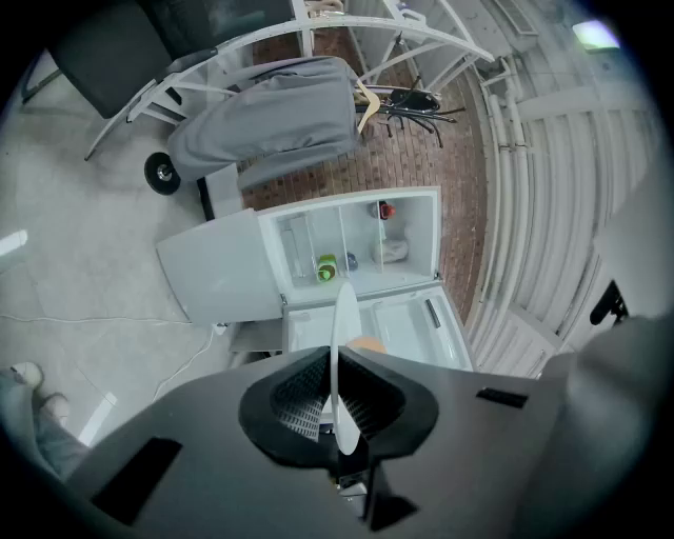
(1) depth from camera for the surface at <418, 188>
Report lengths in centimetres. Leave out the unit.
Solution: 59.5
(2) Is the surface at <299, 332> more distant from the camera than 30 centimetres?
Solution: yes
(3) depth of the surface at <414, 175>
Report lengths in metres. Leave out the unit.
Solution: 1.045
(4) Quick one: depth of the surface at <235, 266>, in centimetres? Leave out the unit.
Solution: 61.0
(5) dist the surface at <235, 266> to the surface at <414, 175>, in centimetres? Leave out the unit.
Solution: 132.9
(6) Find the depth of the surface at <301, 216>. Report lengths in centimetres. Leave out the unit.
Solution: 72.7
